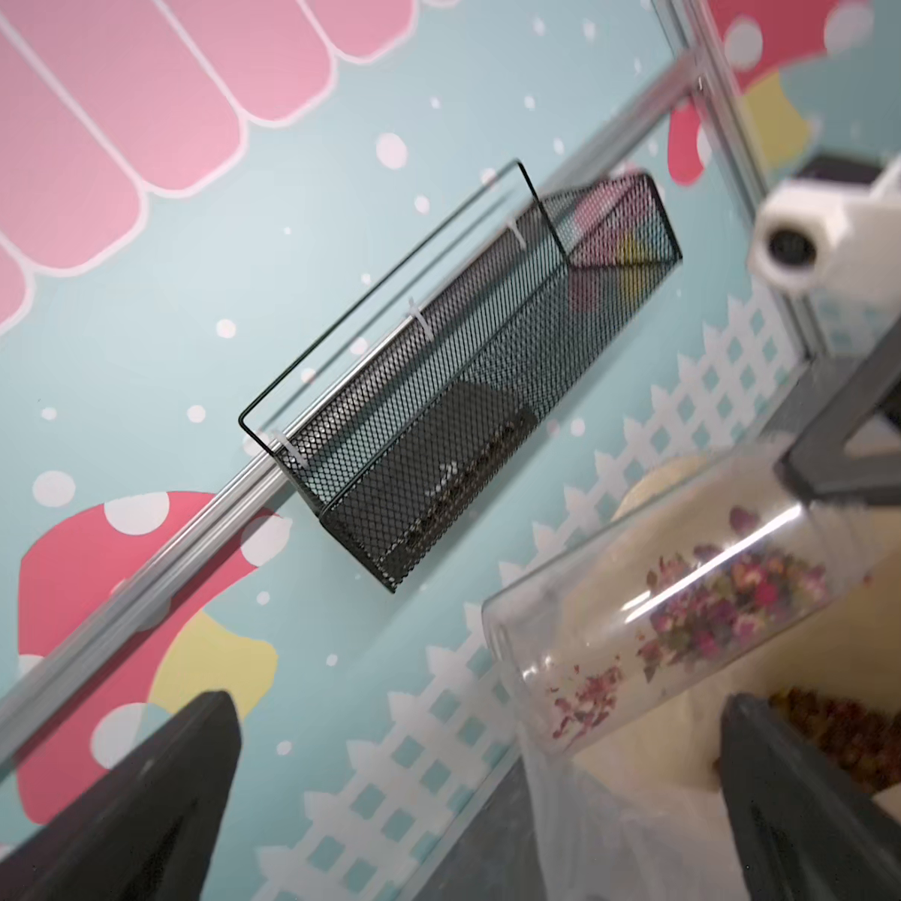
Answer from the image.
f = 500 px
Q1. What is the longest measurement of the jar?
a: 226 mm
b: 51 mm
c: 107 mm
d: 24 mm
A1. c

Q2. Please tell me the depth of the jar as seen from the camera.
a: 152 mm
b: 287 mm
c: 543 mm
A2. a

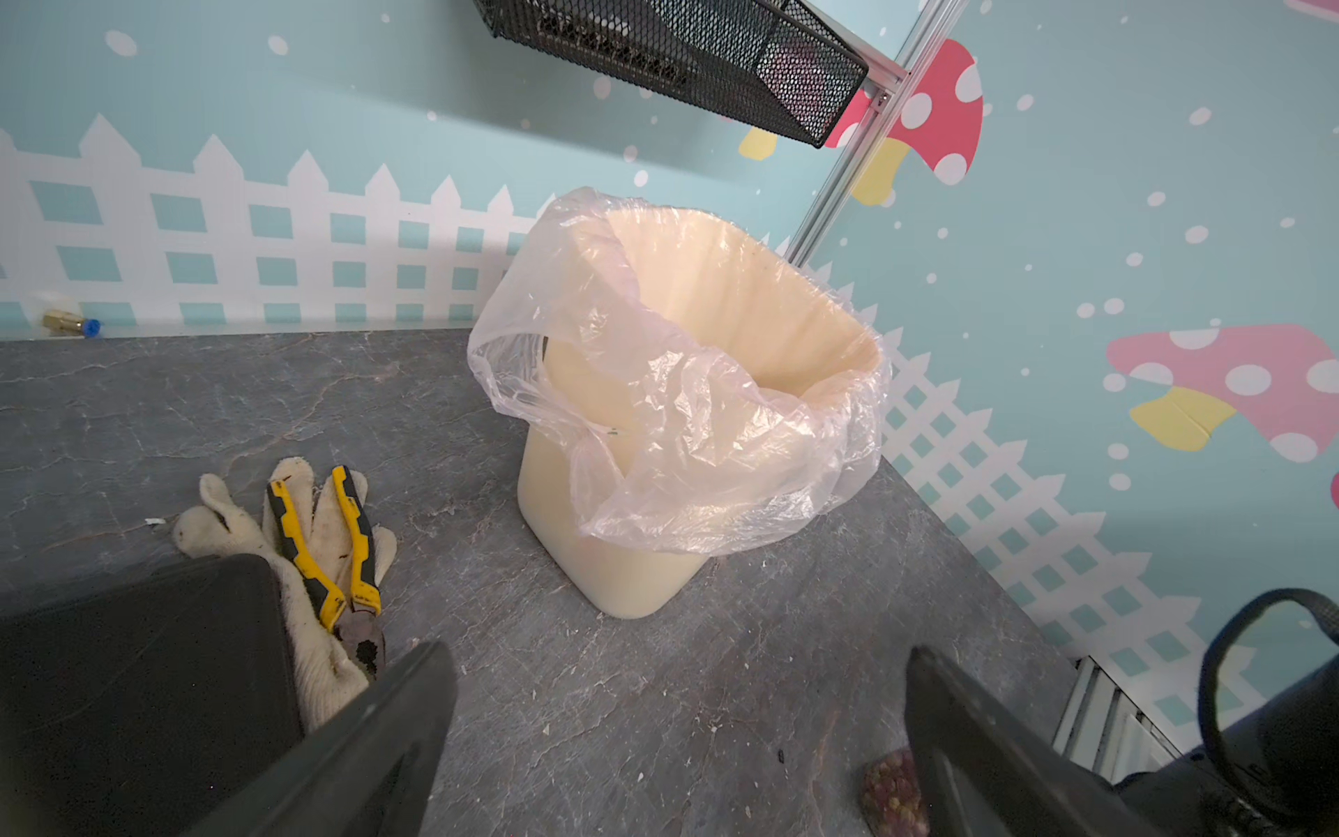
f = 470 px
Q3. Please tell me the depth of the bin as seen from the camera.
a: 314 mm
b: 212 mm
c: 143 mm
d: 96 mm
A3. b

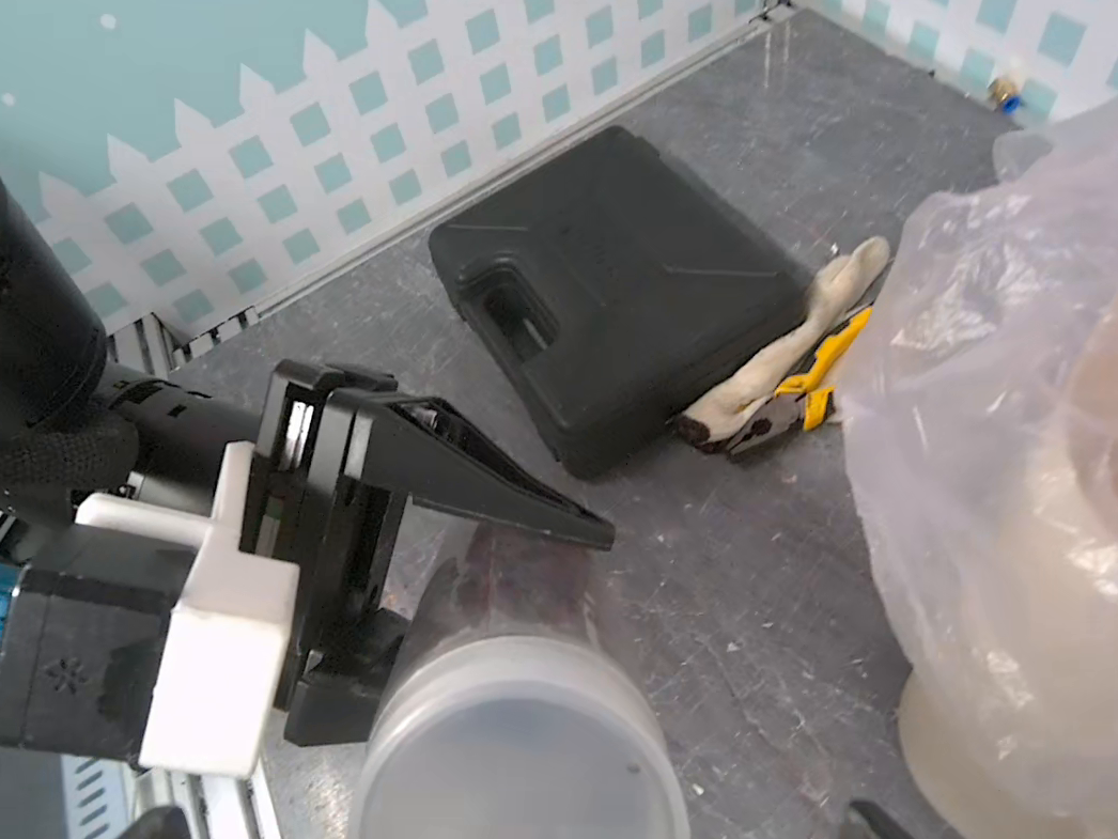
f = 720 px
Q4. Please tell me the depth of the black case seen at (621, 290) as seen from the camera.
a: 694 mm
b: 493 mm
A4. b

